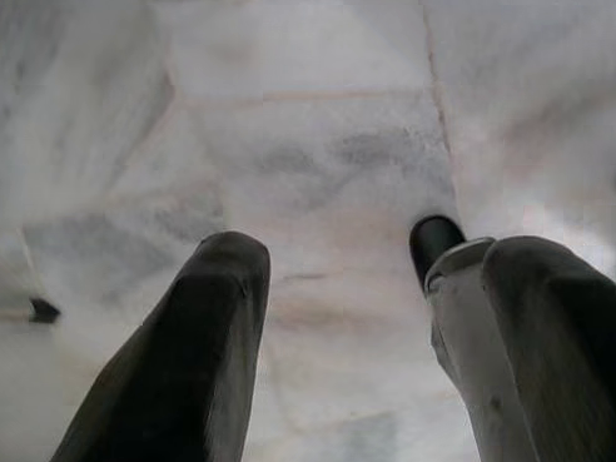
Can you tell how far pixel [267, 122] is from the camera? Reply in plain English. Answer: The estimated depth of pixel [267, 122] from the camera is 61.1cm.
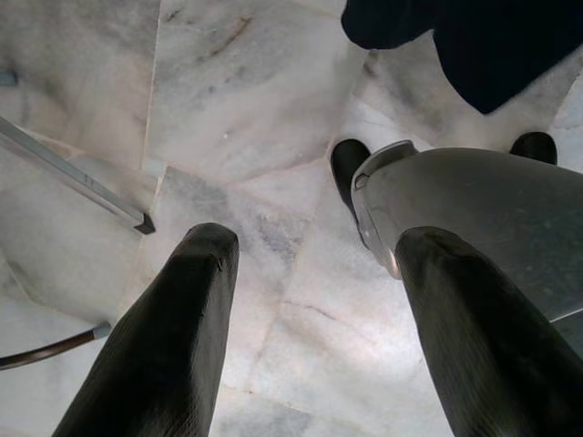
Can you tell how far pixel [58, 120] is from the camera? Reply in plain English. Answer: The estimated depth of pixel [58, 120] from the camera is 60.9cm.
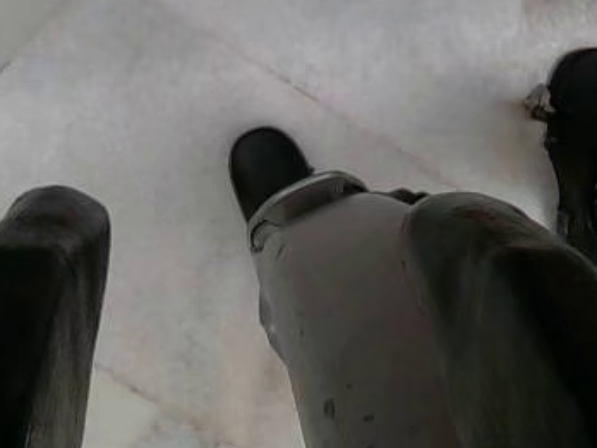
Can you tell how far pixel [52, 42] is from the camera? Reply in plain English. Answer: The estimated depth of pixel [52, 42] from the camera is 58.4cm.
